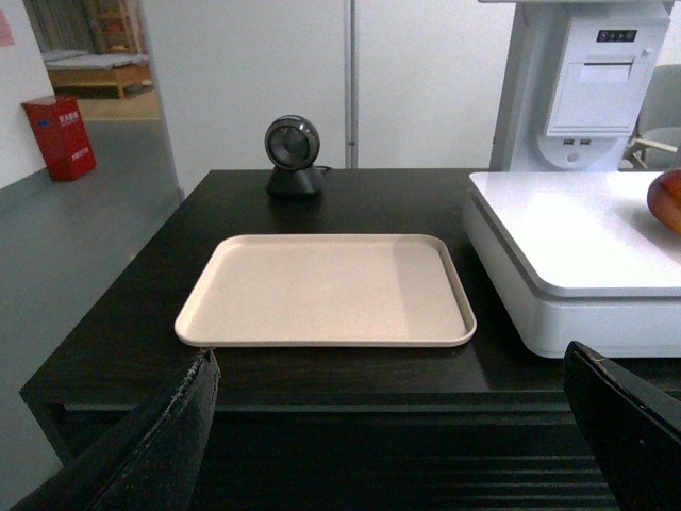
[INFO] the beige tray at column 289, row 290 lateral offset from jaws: Left: 7.7 cm.
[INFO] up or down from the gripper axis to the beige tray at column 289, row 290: Down.
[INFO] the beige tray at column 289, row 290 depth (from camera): 49.7 cm.
